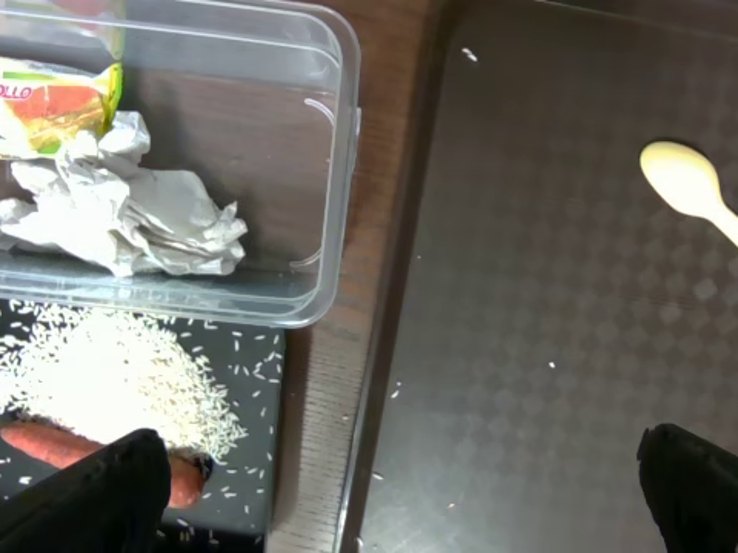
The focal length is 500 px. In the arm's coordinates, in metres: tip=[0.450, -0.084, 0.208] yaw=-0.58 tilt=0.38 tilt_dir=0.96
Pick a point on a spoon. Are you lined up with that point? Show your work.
Spoon: at (678, 169)
Spot straight below the gripper: (394, 305)
Gap right in the image ≈ 0.170 m
Gap up in the image ≈ 0.084 m
Image right, in the arm's axes = (cos(yaw), sin(yaw)) = (cos(-0.58), sin(-0.58)) = (0.836, -0.548)
Image up, in the arm's axes = (-sin(yaw), cos(yaw)) = (0.548, 0.836)
Move = gap right * image right + gap up * image up = 0.170 * (0.836, -0.548) + 0.084 * (0.548, 0.836) = (0.188, -0.023) m
Target = tip + move = (0.450, -0.084) + (0.188, -0.023) = (0.638, -0.107) m
Distance to move = sqrt(0.188^2 + (-0.023)^2) = 0.189 m
Lined up (within 0.02 m)? 0.189 >= 0.02, so no
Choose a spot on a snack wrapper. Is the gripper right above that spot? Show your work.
Snack wrapper: at (5, 106)
Spot straight below the gripper: (394, 305)
Gap right in the image ≈ -0.219 m
Gap up in the image ≈ 0.114 m
Image right, in the arm's axes = (cos(yaw), sin(yaw)) = (cos(-0.58), sin(-0.58)) = (0.836, -0.548)
Image up, in the arm's axes = (-sin(yaw), cos(yaw)) = (0.548, 0.836)
Move = gap right * image right + gap up * image up = -0.219 * (0.836, -0.548) + 0.114 * (0.548, 0.836) = (-0.121, 0.215) m
Target = tip + move = (0.450, -0.084) + (-0.121, 0.215) = (0.329, 0.131) m
Distance to move = sqrt((-0.121)^2 + 0.215^2) = 0.247 m
Lined up (within 0.02 m)? 0.247 >= 0.02, so no
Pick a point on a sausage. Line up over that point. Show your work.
Sausage: at (46, 443)
Spot straight below the gripper: (394, 305)
Gap right in the image ≈ -0.217 m
Gap up in the image ≈ -0.088 m
Image right, in the arm's axes = (cos(yaw), sin(yaw)) = (cos(-0.58), sin(-0.58)) = (0.836, -0.548)
Image up, in the arm's axes = (-sin(yaw), cos(yaw)) = (0.548, 0.836)
Move = gap right * image right + gap up * image up = -0.217 * (0.836, -0.548) + (-0.088) * (0.548, 0.836) = (-0.230, 0.045) m
Target = tip + move = (0.450, -0.084) + (-0.230, 0.045) = (0.220, -0.039) m
Distance to move = sqrt((-0.230)^2 + 0.045^2) = 0.234 m
Lined up before the move (within 0.02 m)? 0.234 >= 0.02, so no
